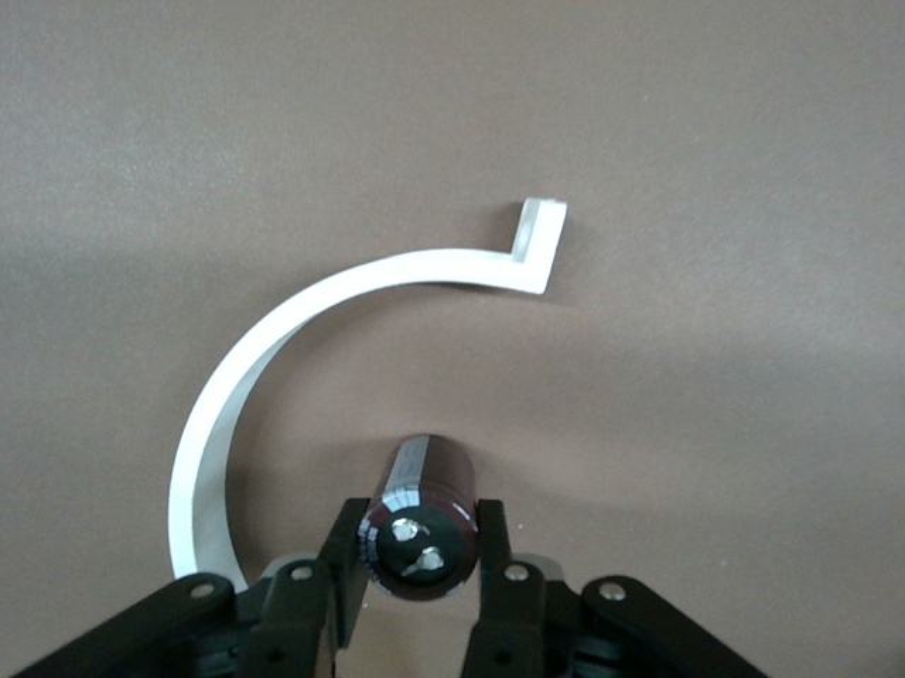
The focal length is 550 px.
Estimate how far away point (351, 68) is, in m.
0.161
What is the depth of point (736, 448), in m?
0.182
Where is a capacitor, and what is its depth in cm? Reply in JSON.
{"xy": [419, 523], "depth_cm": 12.9}
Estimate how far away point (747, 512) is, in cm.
18.5
